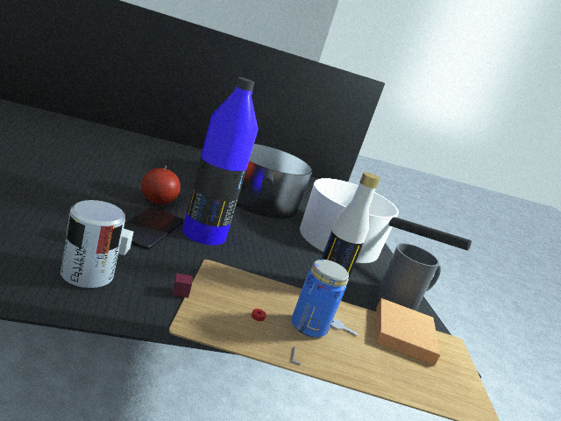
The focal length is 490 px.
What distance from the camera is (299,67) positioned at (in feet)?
4.710

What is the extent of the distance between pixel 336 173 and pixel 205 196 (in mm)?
755

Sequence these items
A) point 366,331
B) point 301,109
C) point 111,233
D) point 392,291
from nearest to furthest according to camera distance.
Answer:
1. point 111,233
2. point 366,331
3. point 392,291
4. point 301,109

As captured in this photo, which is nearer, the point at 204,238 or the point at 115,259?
the point at 115,259

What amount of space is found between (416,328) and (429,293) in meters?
2.091

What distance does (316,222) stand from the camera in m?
1.078

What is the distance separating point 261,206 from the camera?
45.11 inches

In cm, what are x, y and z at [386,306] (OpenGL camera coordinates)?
(18.8, -17.0, -87.8)

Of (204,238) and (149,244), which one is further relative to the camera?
(204,238)

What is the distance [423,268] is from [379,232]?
6.98 inches

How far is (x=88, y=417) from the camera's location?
1389 millimetres

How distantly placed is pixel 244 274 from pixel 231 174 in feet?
0.589

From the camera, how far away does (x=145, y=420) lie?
1438 mm

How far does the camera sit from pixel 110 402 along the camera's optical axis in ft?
4.789

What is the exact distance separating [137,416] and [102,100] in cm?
91.5

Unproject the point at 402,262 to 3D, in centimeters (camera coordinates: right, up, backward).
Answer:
(22.6, -9.6, -91.2)

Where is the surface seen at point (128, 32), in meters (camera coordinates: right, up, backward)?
(-0.410, 0.479, -1.333)

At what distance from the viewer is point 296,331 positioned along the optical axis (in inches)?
30.06

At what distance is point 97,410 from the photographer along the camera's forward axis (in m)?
1.418

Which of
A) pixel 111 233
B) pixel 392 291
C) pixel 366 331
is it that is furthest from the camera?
pixel 392 291

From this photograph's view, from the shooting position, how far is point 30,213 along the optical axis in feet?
2.793

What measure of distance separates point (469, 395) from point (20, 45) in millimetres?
1332

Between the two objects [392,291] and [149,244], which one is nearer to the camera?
[149,244]
